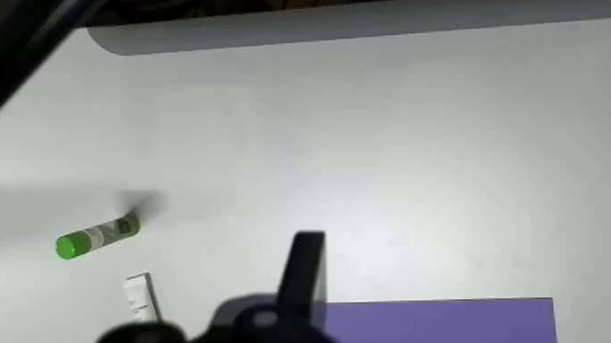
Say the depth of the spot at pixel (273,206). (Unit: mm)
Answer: 724 millimeters
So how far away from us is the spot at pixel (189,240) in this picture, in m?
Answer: 0.768 meters
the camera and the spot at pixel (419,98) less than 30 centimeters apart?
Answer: no
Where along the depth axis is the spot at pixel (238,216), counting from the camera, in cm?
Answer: 74.1 centimeters
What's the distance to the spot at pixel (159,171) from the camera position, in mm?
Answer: 771 millimeters
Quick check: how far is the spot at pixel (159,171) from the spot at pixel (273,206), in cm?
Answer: 14.3 centimeters
